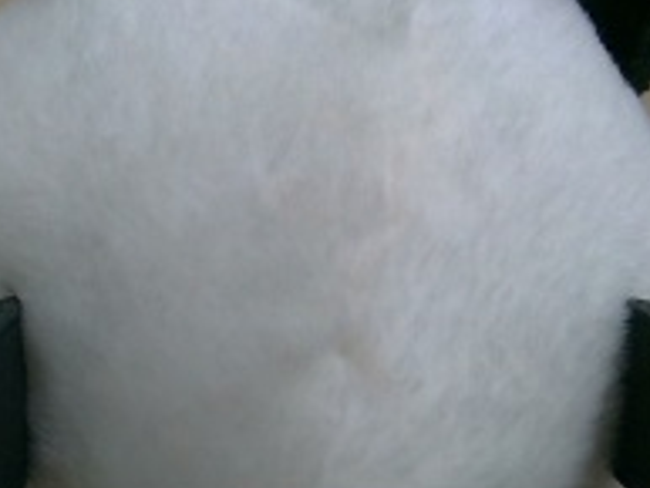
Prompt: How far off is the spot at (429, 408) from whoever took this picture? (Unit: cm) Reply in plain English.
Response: Maybe 7.6 cm.

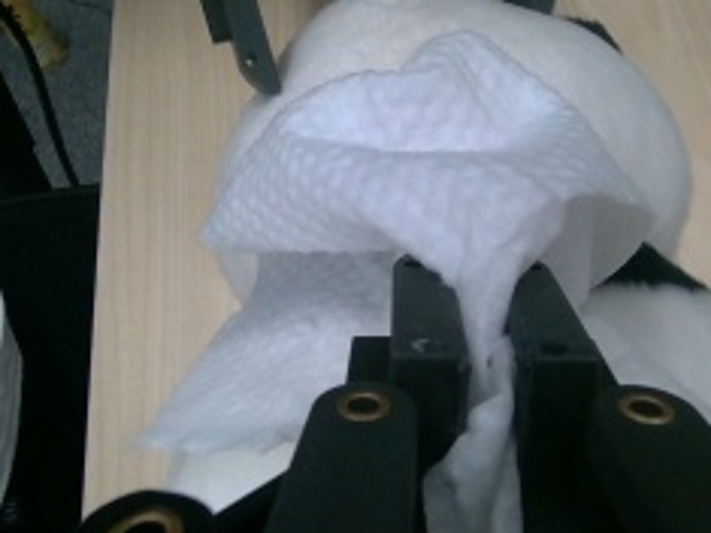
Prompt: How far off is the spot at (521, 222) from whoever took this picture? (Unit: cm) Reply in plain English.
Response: Maybe 9.7 cm.

